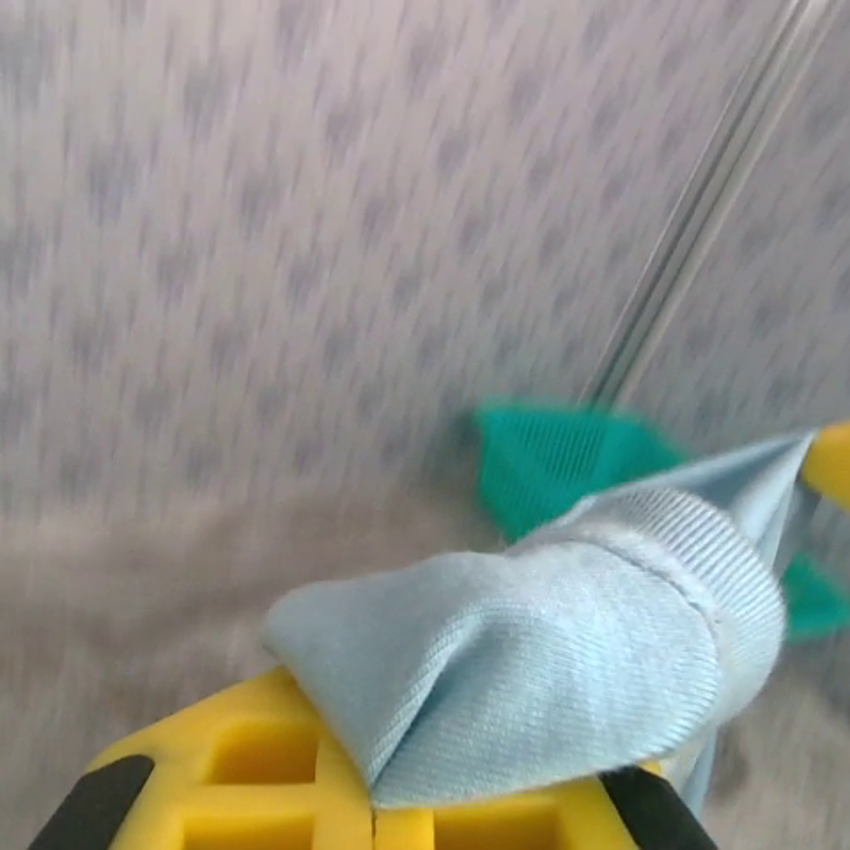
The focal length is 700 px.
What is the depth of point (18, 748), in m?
0.427
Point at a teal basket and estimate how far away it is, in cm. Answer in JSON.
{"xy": [595, 441], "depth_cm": 88.1}
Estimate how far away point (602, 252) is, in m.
0.795
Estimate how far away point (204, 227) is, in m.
0.543
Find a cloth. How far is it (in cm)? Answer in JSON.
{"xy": [585, 650], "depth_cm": 6.1}
